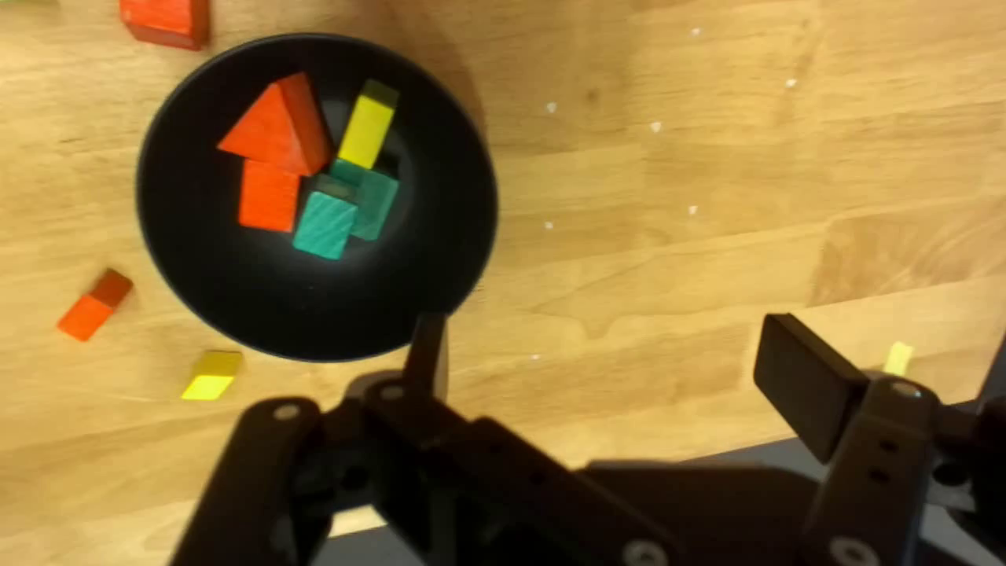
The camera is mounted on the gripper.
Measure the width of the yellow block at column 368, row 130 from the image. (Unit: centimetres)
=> About 1.9 cm, judging by the image.
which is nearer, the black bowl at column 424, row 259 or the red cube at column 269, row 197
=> The red cube is in front.
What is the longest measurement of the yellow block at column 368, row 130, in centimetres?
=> Looks like 4.4 cm.
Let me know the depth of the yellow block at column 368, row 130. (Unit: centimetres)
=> I'd estimate 29.9 cm.
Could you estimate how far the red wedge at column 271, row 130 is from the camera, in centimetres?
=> The camera is 27.7 cm from the red wedge at column 271, row 130.
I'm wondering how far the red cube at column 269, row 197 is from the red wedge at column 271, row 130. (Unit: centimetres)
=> Roughly 3.7 cm.
